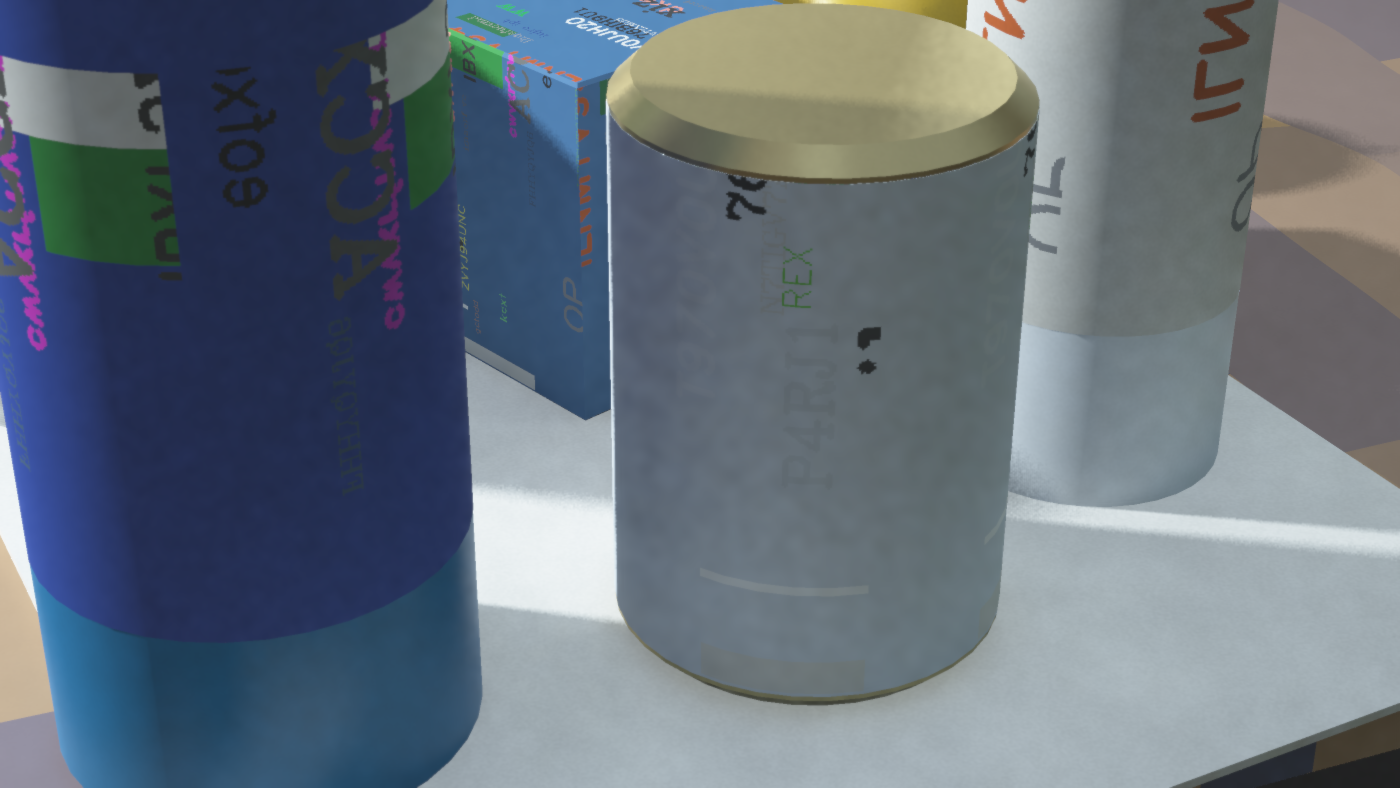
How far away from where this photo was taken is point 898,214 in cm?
36.5

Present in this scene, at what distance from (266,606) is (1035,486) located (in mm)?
180

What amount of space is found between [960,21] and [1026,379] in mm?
162

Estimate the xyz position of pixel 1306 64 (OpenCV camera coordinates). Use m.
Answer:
(0.186, -0.101, 0.702)

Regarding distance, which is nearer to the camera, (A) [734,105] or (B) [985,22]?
(A) [734,105]

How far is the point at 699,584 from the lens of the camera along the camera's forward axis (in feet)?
1.329

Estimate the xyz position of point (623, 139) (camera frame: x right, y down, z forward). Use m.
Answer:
(-0.013, -0.042, 0.380)

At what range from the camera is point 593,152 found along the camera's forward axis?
0.476 m

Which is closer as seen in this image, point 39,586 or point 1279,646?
point 39,586

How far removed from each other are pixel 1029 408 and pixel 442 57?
0.553ft

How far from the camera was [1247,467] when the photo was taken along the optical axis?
0.489m

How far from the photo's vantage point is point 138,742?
377mm

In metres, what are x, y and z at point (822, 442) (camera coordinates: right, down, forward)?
(0.021, 0.008, 0.383)

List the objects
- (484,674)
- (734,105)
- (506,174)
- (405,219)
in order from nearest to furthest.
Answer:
(405,219), (734,105), (484,674), (506,174)

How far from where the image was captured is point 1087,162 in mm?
438

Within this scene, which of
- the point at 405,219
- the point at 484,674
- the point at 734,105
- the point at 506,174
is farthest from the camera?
the point at 506,174

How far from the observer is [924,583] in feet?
1.324

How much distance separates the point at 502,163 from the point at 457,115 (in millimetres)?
17

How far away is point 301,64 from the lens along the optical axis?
0.322 metres

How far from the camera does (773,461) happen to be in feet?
1.267

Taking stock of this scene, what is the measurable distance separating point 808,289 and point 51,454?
0.122m

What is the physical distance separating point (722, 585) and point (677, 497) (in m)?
0.018

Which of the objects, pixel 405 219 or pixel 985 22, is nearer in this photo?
pixel 405 219
